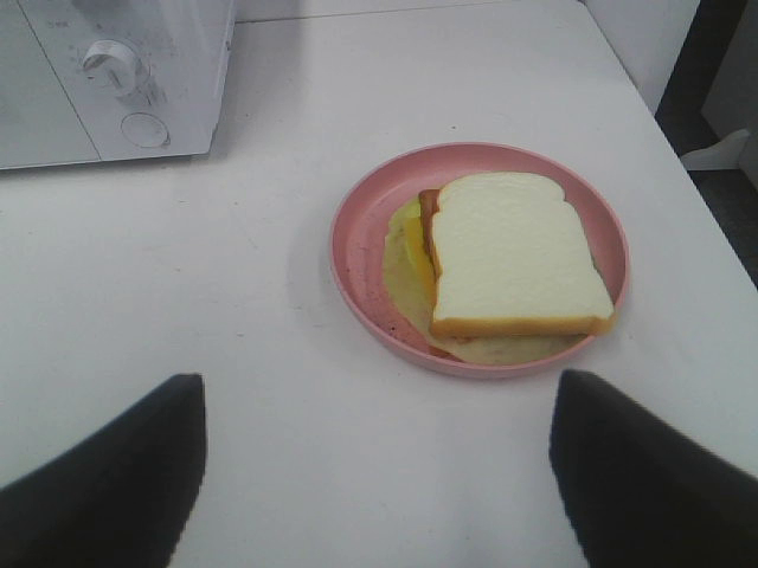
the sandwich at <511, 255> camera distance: 15.2 inches.
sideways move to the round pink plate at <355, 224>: Left 0.4 inches.
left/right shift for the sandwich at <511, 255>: Right 3.6 inches.
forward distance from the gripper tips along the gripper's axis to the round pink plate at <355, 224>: 13.4 inches.
